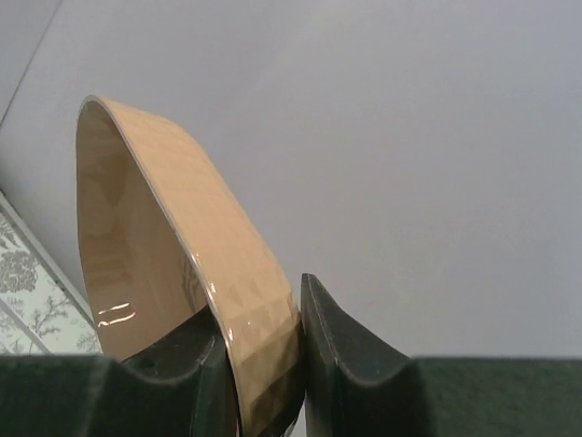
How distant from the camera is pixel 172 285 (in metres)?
0.198

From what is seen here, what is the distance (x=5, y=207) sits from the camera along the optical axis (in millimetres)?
570

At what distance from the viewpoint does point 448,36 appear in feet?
1.146

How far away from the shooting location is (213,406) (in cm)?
6.4

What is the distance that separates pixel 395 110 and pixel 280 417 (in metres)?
0.325

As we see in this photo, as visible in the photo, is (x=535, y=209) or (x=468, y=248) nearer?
(x=535, y=209)

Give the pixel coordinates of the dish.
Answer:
(164, 223)

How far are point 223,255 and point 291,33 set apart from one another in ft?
1.136

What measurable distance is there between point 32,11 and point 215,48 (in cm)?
23.0

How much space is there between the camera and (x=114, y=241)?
0.207 m

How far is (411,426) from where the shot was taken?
0.034 metres

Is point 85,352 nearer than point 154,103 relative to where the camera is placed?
No

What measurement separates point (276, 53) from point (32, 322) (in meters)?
0.412

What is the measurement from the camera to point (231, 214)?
11.8 cm

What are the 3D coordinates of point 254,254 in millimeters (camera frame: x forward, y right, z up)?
(113, -10, -10)

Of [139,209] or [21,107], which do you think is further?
[21,107]

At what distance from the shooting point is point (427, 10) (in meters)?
0.351

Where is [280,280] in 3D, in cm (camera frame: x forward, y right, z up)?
(11.4, -0.3, -1.7)
